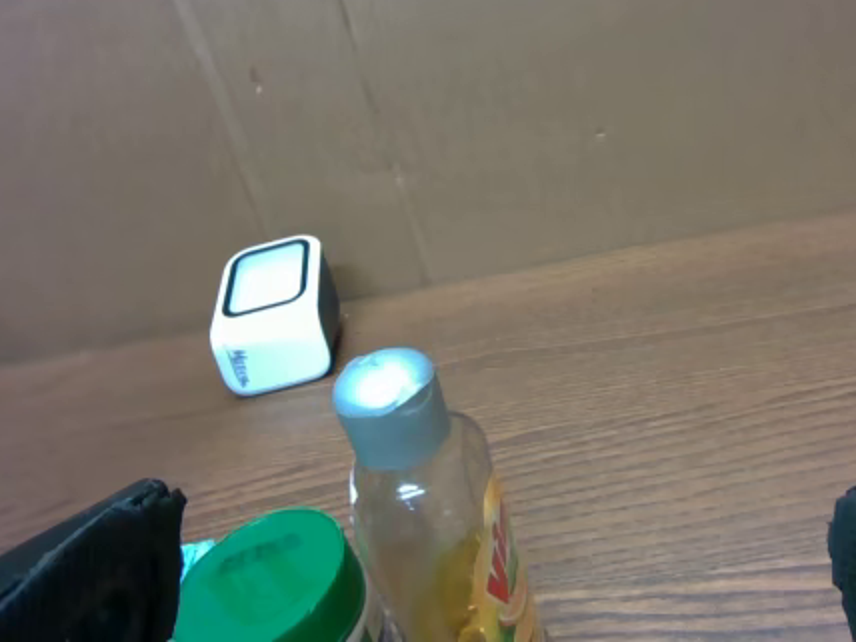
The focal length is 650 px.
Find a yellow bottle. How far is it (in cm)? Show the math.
Position in the image: (429, 509)
Edge pixels: (354, 528), (497, 484)
Size in the image = sqrt((497 - 354)**2 + (528 - 484)**2) = 150 px
Physical size ~ 4.6 cm
Distance from the camera = focal length * physical size / size in the image = 650 * 4.6 / 150 = 19.9 cm
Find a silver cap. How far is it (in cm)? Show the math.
Position in the image: (389, 399)
Edge pixels: (372, 353), (410, 466)
Size in the image = sqrt((410 - 372)**2 + (466 - 353)**2) = 119 px
Physical size ~ 3.5 cm
Distance from the camera = focal length * physical size / size in the image = 650 * 3.5 / 119 = 19.1 cm
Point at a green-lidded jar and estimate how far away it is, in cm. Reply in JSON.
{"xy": [277, 589], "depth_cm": 23.3}
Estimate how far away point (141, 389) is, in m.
0.595
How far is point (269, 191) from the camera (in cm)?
63.1
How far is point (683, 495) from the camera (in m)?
0.338
